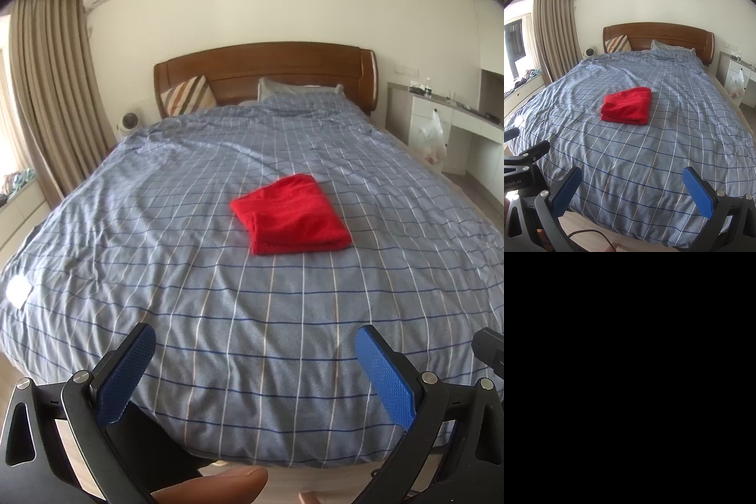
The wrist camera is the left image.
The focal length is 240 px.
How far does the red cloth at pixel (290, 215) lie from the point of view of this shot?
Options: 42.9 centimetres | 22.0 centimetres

42.9 centimetres

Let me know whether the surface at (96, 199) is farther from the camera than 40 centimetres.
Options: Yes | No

Yes

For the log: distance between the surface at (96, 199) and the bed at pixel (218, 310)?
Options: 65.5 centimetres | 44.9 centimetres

65.5 centimetres

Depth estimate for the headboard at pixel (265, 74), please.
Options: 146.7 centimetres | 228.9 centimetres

146.7 centimetres

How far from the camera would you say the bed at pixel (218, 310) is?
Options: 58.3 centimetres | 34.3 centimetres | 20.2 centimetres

34.3 centimetres

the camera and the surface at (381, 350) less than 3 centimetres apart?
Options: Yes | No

No

